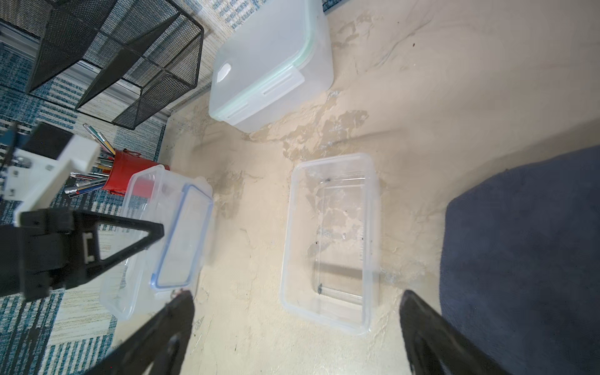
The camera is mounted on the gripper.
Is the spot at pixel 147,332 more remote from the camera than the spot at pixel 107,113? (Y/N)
N

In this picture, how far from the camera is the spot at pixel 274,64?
Around 0.254 meters

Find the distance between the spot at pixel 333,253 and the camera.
Around 0.234 meters

